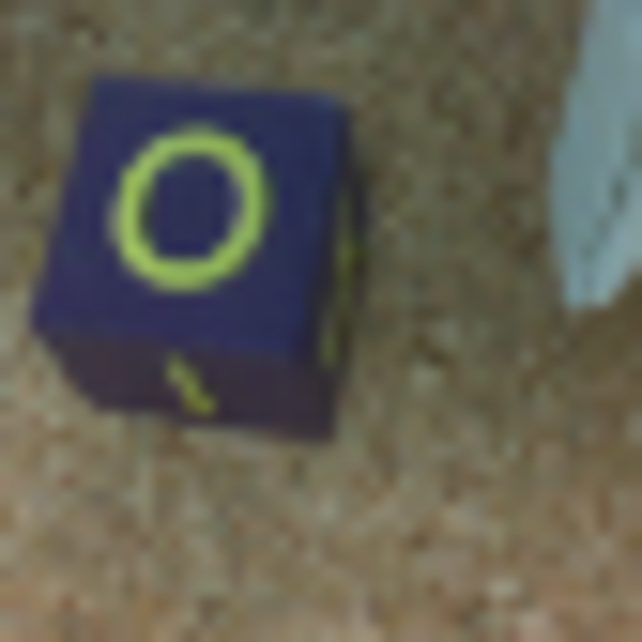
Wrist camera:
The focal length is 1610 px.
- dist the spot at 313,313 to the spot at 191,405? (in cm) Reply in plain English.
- The distance of the spot at 313,313 from the spot at 191,405 is about 2.8 centimeters.
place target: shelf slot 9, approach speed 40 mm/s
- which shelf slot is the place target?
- Slot 9
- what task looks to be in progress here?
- Unclear, possibly reaching for the cube
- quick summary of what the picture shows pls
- A blurry close-up of a dark blue cube with yellow-green markings, including a ring on top, on a speckled brown surface, with a pale blue-grey object at the right edge.
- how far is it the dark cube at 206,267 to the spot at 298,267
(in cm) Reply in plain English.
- The vector from the dark cube at 206,267 to the spot at 298,267 has a length of 1.1 centimeters.
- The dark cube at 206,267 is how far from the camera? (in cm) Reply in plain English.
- The distance between the camera and the dark cube at 206,267 comes out to 19.6 centimeters.
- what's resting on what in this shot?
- A dark blue cube is resting on a speckled brown surface.
